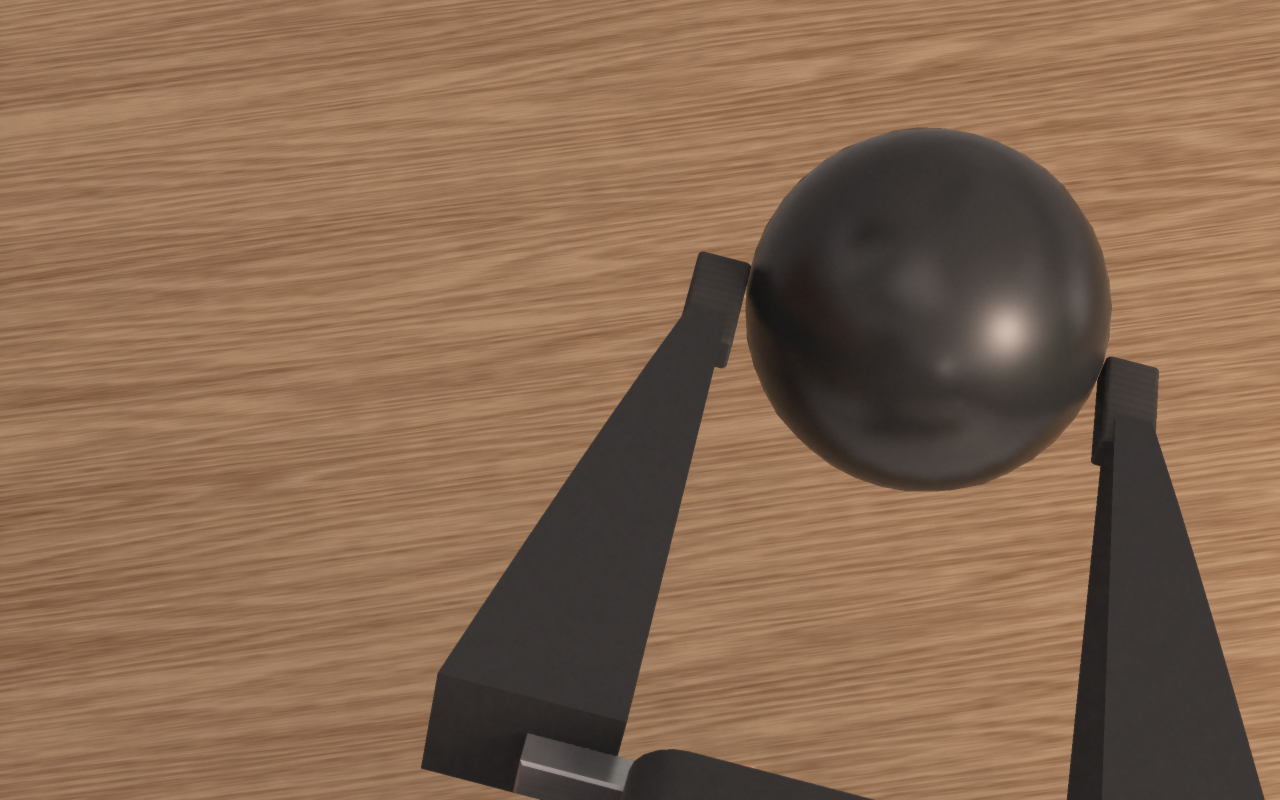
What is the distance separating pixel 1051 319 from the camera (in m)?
0.417

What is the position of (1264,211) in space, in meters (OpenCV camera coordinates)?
(0.593, -0.179, 2.298)

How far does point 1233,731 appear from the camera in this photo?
37.3 cm

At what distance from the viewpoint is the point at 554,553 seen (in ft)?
1.232

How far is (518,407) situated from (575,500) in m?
1.814

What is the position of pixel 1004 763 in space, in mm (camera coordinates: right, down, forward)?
(286, 285, 1896)

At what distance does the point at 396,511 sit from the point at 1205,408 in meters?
0.718

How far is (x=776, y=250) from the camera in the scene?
431 mm

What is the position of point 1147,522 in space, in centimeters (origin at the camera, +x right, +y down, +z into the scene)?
(8.5, 2.1, 40.7)

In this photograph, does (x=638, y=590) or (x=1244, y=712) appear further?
(x=1244, y=712)

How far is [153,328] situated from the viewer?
2302 mm

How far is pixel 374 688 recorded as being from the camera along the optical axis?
199.2cm

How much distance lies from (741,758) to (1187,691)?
5.112 feet

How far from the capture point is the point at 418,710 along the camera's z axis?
1973 mm

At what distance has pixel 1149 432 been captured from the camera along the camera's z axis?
1.398 feet

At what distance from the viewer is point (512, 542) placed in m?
2.088

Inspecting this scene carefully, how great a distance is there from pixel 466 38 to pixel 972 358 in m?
2.202

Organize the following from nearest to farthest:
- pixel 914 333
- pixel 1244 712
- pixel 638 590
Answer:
pixel 638 590 < pixel 914 333 < pixel 1244 712

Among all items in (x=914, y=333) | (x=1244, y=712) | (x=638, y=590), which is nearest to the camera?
(x=638, y=590)

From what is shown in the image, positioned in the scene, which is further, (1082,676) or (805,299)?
(805,299)

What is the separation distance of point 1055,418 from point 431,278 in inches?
75.44

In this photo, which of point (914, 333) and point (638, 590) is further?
point (914, 333)

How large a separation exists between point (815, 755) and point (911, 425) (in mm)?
1523
